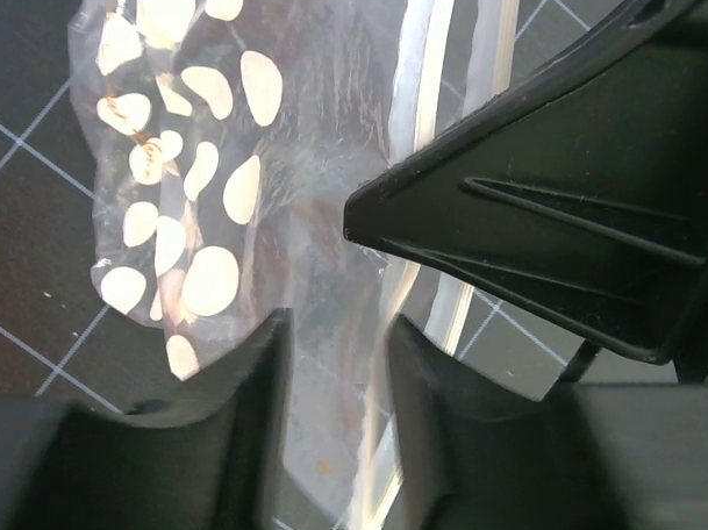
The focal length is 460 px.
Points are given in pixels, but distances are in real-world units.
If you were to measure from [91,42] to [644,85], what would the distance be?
0.33m

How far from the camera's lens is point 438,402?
0.07 metres

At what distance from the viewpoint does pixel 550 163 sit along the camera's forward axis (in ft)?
0.30

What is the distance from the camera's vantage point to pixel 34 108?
290mm

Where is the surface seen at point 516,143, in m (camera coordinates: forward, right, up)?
(0.093, 0.033, 0.025)

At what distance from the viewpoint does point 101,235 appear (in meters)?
0.30

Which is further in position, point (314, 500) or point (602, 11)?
point (602, 11)

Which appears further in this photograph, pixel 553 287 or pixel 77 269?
pixel 77 269

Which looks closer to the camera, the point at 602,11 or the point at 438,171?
the point at 438,171

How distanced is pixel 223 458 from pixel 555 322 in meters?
0.08

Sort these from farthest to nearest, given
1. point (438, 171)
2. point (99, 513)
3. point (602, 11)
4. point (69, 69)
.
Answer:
point (602, 11)
point (69, 69)
point (438, 171)
point (99, 513)

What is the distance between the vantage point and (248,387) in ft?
0.28

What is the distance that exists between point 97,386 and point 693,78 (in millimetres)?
335

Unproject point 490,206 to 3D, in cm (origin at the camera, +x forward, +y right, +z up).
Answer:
(10.3, 3.1, 1.3)

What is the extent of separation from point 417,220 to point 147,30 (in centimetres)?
27.4

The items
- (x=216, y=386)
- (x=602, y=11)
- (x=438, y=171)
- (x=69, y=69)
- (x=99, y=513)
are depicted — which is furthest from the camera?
(x=602, y=11)

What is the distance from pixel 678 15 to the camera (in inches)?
2.76

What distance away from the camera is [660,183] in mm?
86

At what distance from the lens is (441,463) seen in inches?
2.68

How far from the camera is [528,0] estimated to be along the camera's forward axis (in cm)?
33.2

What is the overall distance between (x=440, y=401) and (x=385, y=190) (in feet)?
0.18

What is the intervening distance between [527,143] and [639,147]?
0.02 metres

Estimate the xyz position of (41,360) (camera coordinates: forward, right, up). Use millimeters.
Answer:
(292, -204, -63)
